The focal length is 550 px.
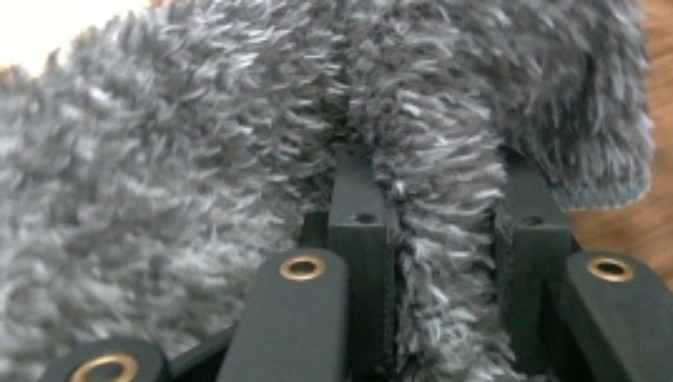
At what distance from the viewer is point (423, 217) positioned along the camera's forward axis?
8.8 cm

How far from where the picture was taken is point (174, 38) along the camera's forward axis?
105 millimetres

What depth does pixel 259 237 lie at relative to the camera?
10.3cm

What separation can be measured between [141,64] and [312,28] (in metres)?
0.03

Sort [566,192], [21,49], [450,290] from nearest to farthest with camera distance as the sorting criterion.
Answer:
[450,290], [566,192], [21,49]

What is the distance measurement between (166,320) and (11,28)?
31.2 cm

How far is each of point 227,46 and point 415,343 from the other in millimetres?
63

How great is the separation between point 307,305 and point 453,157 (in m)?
0.04

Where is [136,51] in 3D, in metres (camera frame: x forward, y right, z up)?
(0.105, -0.037, 0.026)

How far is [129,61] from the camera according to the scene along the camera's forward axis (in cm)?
10.5

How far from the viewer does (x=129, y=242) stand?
0.10 m

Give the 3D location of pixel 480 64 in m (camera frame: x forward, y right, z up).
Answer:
(0.092, 0.025, 0.022)

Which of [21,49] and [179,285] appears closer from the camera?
[179,285]

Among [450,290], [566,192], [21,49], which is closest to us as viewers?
[450,290]

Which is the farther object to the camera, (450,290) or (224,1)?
(224,1)

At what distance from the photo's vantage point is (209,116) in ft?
0.34

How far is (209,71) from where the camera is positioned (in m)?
0.10

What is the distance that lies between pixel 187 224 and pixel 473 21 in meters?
0.06

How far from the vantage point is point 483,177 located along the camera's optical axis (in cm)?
8.9

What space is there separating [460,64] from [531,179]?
23mm

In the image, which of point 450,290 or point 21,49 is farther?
point 21,49

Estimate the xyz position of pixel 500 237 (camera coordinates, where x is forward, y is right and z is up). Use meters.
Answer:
(0.085, 0.026, -0.007)

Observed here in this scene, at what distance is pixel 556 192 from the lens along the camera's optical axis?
107 millimetres
